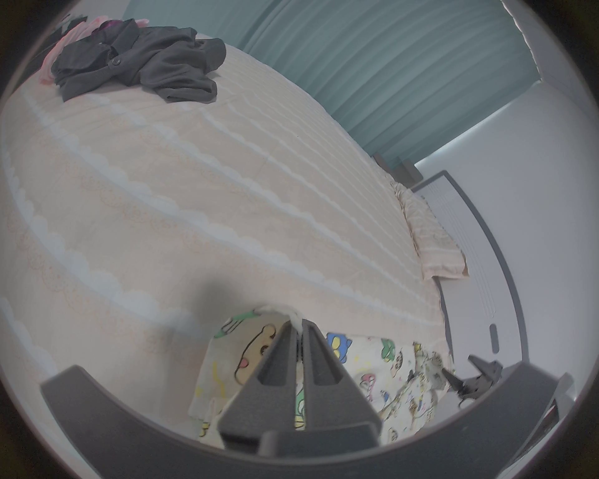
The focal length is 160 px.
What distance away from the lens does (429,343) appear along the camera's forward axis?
1.231 feet

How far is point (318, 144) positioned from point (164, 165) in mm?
387

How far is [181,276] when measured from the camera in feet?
0.322

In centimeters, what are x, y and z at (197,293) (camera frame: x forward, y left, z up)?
(10.1, 7.2, -3.9)

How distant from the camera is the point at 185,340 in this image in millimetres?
82

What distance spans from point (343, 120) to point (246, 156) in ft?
4.380

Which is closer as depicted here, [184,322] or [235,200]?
[184,322]

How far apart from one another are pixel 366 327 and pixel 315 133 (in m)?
0.502

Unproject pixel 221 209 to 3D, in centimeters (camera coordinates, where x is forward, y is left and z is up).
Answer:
(14.2, 7.3, 2.9)

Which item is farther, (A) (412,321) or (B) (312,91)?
(B) (312,91)

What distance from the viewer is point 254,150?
21.1 cm

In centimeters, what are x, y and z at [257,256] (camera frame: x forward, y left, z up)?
(14.6, 3.8, -1.6)

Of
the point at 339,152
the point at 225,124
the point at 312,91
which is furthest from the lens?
the point at 312,91

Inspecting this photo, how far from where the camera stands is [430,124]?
0.977 metres

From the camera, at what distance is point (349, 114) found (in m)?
1.064

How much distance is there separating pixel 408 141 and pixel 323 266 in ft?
5.569

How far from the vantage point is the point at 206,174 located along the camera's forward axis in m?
0.145

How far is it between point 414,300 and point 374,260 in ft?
0.818

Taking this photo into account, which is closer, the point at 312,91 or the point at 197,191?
the point at 197,191

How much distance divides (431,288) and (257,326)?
0.879 metres

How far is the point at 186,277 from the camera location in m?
0.100

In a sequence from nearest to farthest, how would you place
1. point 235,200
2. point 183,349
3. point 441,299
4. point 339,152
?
point 183,349 < point 235,200 < point 339,152 < point 441,299

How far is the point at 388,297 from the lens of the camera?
0.284 metres
